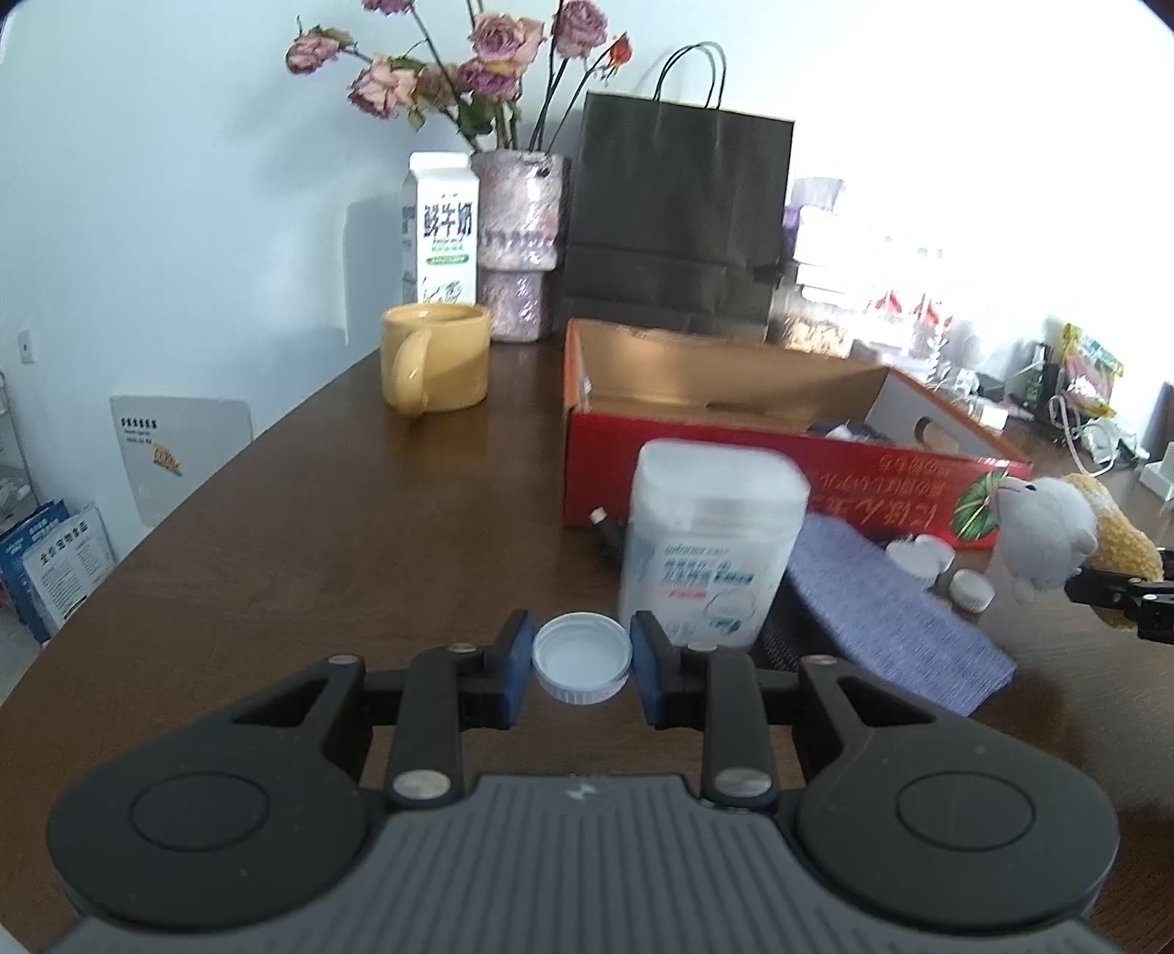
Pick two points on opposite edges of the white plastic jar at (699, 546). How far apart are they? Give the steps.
True span: about 6.4 cm
Endpoints: (626, 537), (789, 557)
Span in the image = sqrt((789 - 626)^2 + (557 - 537)^2) = 164 px
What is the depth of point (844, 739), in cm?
6.5
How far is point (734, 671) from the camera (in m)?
0.09
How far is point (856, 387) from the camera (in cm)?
49.5
